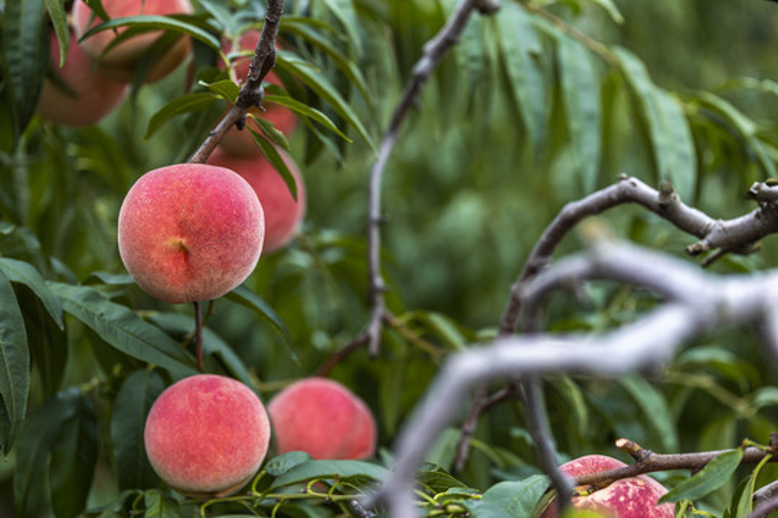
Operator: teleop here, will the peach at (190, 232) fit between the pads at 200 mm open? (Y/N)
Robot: Y.
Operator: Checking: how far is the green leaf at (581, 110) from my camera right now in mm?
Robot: Relative to the camera, the green leaf at (581, 110) sits at a depth of 920 mm.
